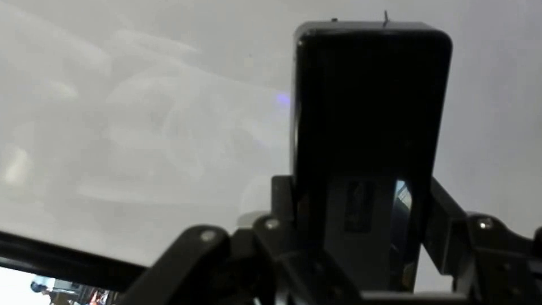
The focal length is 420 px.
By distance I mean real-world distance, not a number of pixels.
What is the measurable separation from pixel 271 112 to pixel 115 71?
0.135 metres

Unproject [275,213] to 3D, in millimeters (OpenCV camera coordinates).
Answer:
(1, 19, 132)

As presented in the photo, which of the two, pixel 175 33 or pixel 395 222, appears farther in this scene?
pixel 175 33

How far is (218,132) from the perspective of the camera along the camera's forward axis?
359 mm

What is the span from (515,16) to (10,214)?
534 mm

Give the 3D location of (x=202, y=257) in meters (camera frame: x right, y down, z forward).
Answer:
(-0.018, 0.027, 0.107)

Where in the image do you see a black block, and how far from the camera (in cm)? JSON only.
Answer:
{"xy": [371, 103], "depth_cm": 13.5}

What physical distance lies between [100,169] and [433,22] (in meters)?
0.353

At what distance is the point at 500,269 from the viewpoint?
95 mm

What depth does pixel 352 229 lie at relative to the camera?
14.8 centimetres

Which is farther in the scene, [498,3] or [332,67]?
[498,3]

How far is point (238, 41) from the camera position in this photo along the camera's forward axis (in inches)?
14.09

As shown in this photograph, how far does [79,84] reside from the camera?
31.4 centimetres

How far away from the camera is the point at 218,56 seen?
353 mm

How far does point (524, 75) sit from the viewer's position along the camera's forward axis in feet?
1.599

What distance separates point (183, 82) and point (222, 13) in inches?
2.64

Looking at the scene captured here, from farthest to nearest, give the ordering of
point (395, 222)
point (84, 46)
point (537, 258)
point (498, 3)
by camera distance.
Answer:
point (498, 3)
point (84, 46)
point (395, 222)
point (537, 258)

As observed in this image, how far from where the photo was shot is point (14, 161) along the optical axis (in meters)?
0.302
